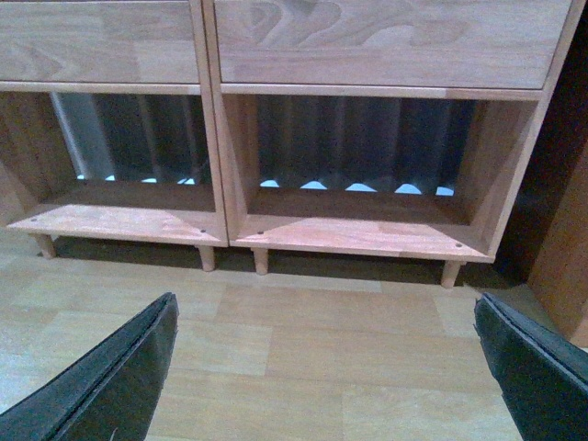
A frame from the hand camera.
How far back from the lens is the spot at pixel column 401, row 44 in mm? No need to be exact. The spot at pixel column 401, row 44 sits about 580 millimeters away.
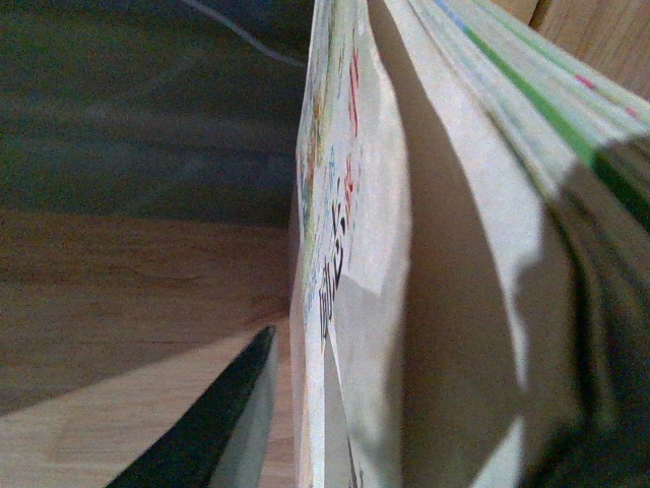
How far back from the lens is the spot at pixel column 126, row 303 in mm? No need to be exact. The spot at pixel column 126, row 303 sits about 355 millimeters away.
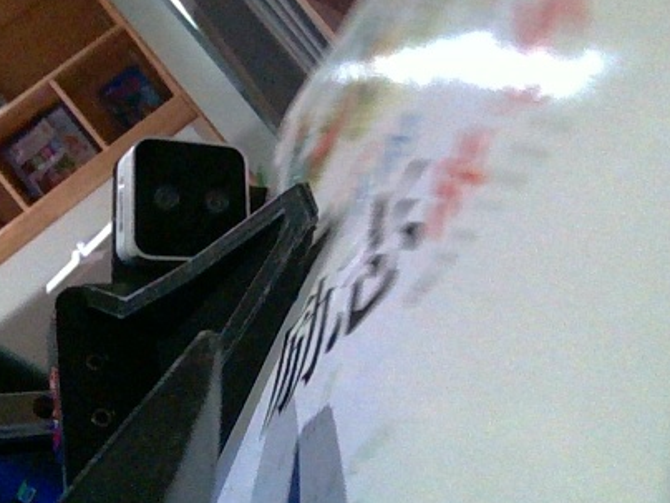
How far back from the lens is the spot at pixel column 206, row 420 in mm? No need to be exact. The spot at pixel column 206, row 420 sits about 89 millimeters away.
